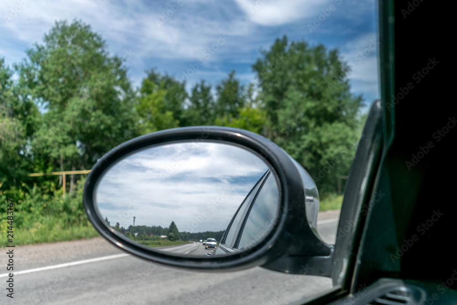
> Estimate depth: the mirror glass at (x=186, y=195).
Around 48.2 centimeters.
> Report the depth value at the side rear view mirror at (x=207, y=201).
The side rear view mirror at (x=207, y=201) sits about 46.7 centimeters away.
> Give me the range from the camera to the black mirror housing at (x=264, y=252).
About 42.7 centimeters.
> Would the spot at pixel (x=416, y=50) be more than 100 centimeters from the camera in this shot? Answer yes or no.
no
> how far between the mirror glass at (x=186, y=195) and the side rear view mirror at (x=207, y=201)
It comes to 2.7 centimeters.
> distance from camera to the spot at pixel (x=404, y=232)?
Somewhere near 49.7 centimeters.
